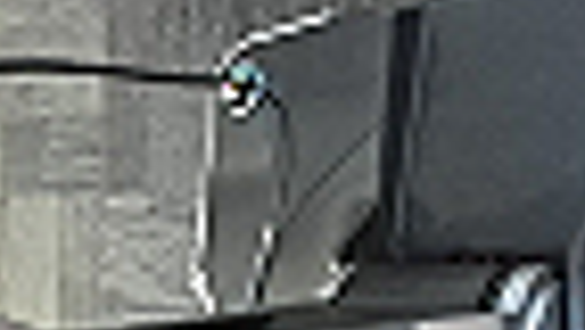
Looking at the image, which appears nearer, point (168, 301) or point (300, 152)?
point (300, 152)

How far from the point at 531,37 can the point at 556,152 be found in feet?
0.37

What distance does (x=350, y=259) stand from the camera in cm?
63.0

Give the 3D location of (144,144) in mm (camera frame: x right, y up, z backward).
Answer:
(-253, 33, -1292)

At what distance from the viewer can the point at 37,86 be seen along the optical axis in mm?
1531

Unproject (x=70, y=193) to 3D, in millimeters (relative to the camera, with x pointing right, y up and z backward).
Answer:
(-419, -59, -1422)

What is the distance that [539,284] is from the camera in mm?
460

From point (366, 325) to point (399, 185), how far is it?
295 millimetres

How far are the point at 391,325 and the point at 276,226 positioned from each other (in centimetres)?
34.7

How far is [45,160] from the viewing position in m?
1.48

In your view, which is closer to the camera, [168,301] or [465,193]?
[465,193]

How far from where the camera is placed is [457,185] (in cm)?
61.5

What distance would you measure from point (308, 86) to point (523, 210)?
25.4 centimetres

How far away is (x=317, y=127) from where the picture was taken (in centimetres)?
70.2

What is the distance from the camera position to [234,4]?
1177 mm

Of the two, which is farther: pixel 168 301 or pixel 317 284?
pixel 168 301

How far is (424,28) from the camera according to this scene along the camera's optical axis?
2.251 feet

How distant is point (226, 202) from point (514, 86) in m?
0.32

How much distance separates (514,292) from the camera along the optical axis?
1.492 ft

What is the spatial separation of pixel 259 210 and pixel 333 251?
108 mm

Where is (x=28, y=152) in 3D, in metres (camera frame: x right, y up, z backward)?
(-0.527, 0.020, -1.525)
